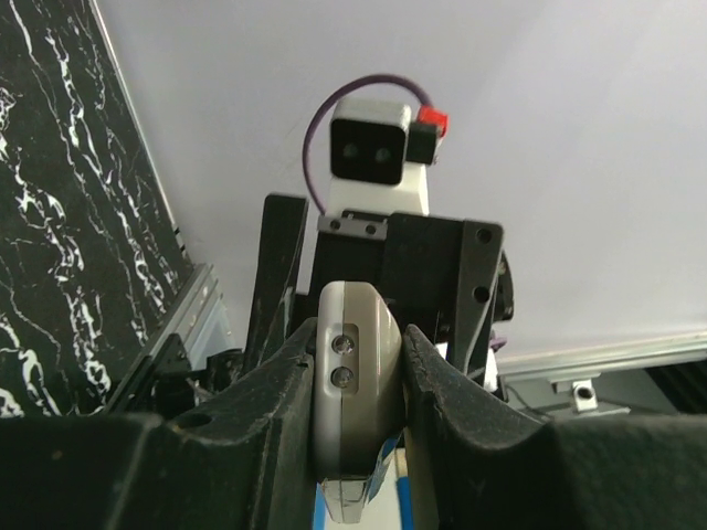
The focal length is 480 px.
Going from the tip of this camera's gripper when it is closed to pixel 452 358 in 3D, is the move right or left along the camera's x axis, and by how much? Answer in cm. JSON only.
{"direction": "right", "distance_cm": 3.9}

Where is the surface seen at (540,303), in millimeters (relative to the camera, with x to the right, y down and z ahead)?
(340, 69, 851)

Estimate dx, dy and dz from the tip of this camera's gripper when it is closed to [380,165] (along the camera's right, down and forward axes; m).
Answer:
(0.013, -0.075, 0.117)

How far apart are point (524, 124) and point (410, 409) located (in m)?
0.671

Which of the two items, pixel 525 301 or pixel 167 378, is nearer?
pixel 167 378

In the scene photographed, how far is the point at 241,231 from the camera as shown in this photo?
79.0 centimetres

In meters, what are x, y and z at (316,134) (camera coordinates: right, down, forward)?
(-0.053, -0.193, 0.709)

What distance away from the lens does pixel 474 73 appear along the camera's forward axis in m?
0.659

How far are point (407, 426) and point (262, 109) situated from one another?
649mm

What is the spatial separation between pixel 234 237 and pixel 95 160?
0.284 meters

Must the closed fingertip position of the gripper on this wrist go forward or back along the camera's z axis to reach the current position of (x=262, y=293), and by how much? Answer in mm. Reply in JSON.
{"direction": "forward", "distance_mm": 72}

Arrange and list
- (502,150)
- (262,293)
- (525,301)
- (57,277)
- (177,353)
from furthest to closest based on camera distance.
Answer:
(525,301) > (502,150) > (177,353) > (57,277) > (262,293)

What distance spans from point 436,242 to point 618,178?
613 mm

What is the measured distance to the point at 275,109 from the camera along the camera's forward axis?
695 millimetres

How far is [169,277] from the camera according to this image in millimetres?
674

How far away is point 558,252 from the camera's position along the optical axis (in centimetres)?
79.7

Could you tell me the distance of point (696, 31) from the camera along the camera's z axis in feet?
2.040

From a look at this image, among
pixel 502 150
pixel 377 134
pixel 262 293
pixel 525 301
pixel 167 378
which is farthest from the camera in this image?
pixel 525 301

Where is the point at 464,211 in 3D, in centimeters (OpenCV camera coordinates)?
(17.9, -8.6, 76.3)

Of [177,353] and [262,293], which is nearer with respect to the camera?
[262,293]

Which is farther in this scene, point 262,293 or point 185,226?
point 185,226

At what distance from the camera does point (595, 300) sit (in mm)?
849

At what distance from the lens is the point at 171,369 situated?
0.619 metres

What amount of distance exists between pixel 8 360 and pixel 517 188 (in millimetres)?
669

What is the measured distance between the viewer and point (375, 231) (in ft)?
0.875

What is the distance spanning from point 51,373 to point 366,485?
41.5cm

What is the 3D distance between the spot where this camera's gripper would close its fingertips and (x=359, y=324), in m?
0.034
